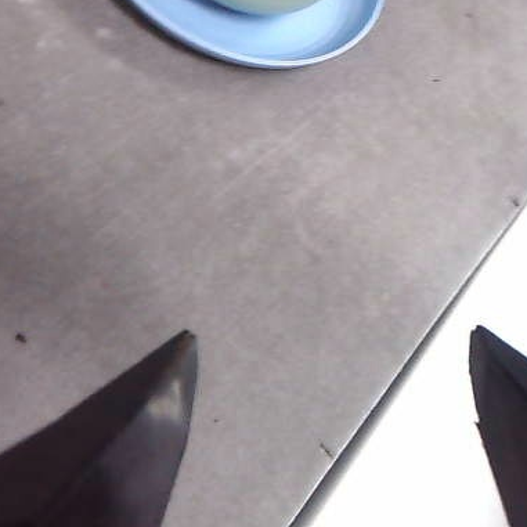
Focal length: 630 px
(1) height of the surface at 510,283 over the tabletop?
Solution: It's 0.0 cm up.
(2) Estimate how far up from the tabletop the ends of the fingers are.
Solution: The tips are 21.2 cm up.
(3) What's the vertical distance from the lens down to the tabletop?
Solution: The camera is at 32.5 cm.
